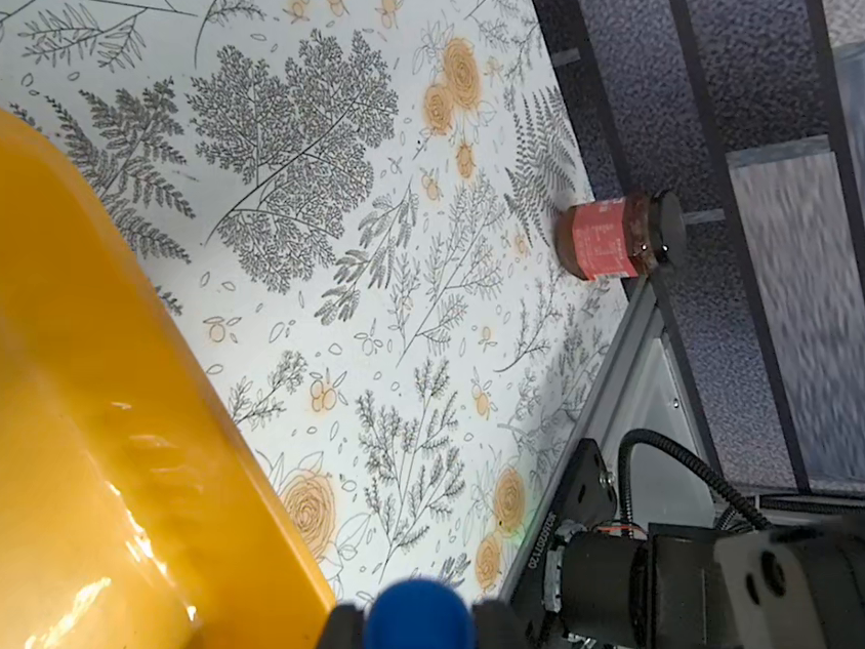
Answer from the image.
**Question:** ok so the blue cap and the jar, which one is further away from the camera in this shot
**Answer:** Of the blue cap and the jar, the one with the larger depth is the jar.

**Question:** The jar length?
**Answer:** The length of the jar is about 9.0 centimeters.

